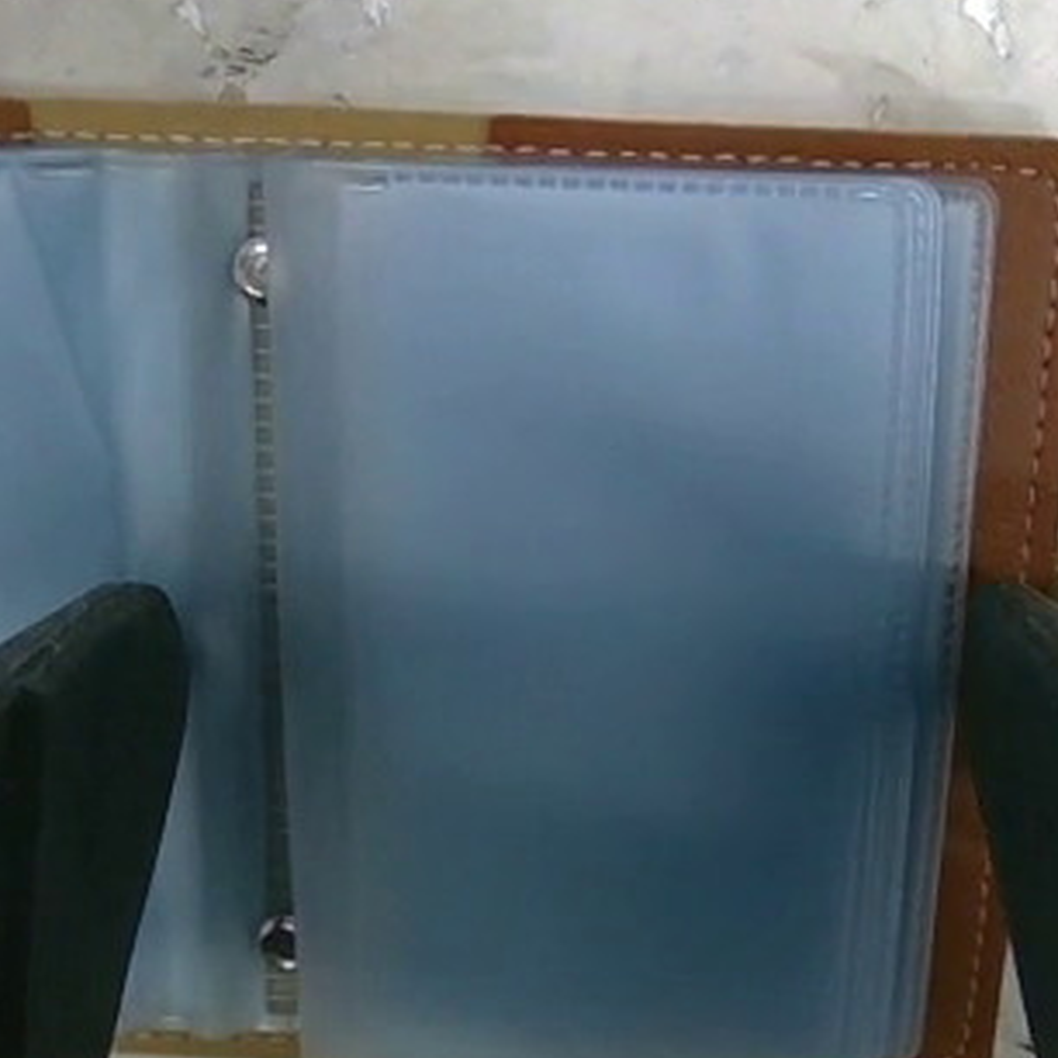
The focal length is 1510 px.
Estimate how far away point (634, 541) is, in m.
0.14
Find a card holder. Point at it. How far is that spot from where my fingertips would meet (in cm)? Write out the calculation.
Where the fingertips would meet: at (564, 618), depth ≈ 14.9 cm
Card holder: at (541, 420), depth ≈ 13.5 cm
Forward = object depth − fingertip depth = 13.5 − 14.9 = -1.4 cm
Right of the fingertips ≈ -0.2 cm
Down from the fingertips ≈ -2.0 cm
Distance = √(forward² + right² + down²) = √((-1.4)² + (-0.2)² + (-2.0)²) = 2.4 cm
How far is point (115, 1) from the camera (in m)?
0.14
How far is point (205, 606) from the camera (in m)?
0.14
